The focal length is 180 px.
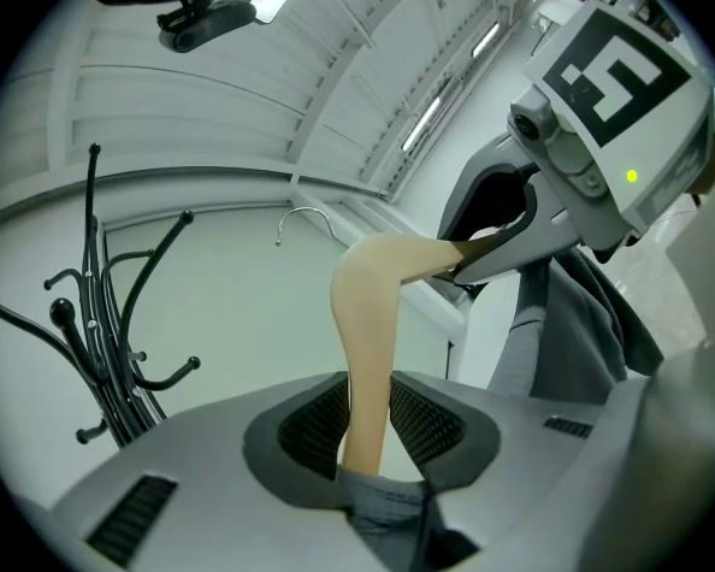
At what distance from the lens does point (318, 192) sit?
2.067 m

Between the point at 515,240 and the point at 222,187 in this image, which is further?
the point at 222,187

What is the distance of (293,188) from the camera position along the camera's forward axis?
67.22 inches

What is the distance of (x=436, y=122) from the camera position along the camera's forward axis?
3.021 metres

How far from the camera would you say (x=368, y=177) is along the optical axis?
3018mm

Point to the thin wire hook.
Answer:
(306,208)

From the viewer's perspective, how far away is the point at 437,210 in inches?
151.83

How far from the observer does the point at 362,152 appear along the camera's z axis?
2578 mm

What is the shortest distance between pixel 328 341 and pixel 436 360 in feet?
2.785

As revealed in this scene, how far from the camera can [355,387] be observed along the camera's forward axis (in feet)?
0.342

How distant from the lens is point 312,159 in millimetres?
1950

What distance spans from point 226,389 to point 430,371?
1153 mm

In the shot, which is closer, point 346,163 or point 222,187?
point 222,187

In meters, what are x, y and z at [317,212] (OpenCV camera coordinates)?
(-0.398, -0.714, 1.677)

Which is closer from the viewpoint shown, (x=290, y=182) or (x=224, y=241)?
(x=224, y=241)

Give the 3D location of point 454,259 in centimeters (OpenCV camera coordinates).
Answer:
(7.9, -2.2, 13.6)

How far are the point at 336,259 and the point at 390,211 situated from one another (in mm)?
2092

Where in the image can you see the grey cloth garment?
(571, 328)

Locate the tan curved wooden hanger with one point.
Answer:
[371, 328]

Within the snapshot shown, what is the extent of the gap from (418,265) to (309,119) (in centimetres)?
215.5
